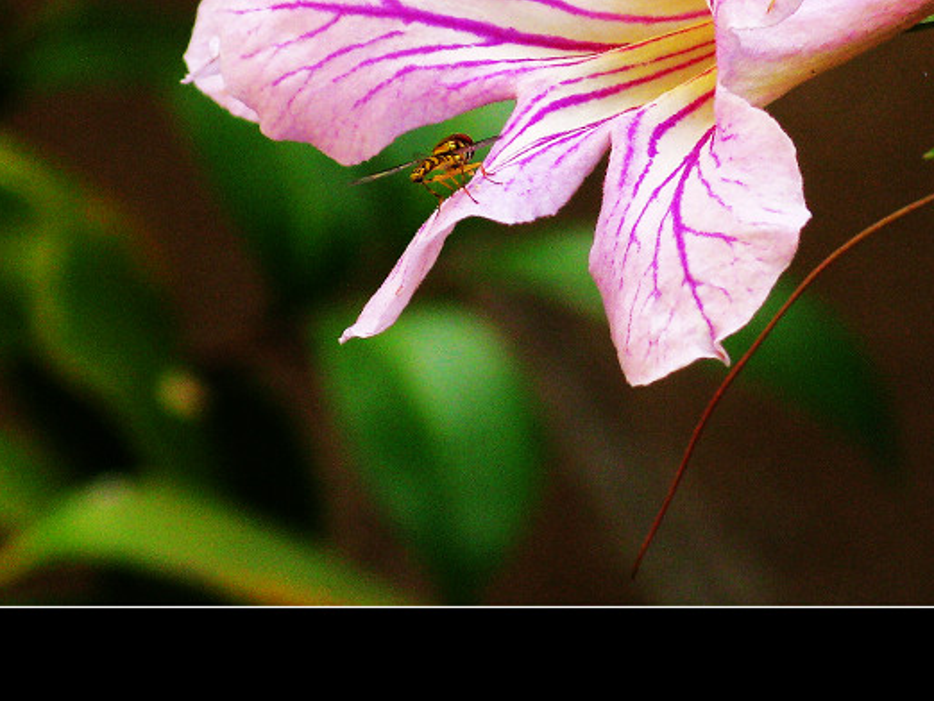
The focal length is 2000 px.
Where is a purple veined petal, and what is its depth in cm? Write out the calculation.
Position in the image: (399, 15)
Edges: (199, 25), (704, 4)
Apparent size = √((704 − 199)² + (25 − 4)²) = 505 px
Physical size ≈ 4.3 cm
Distance from the camera = focal length × physical size / apparent size = 2000 × 4.3 / 505 = 17.0 cm
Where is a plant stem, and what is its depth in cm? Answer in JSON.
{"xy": [838, 256], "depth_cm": 17.1}
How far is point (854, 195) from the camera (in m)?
0.251
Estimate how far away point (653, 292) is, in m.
0.149
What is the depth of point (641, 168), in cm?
15.7
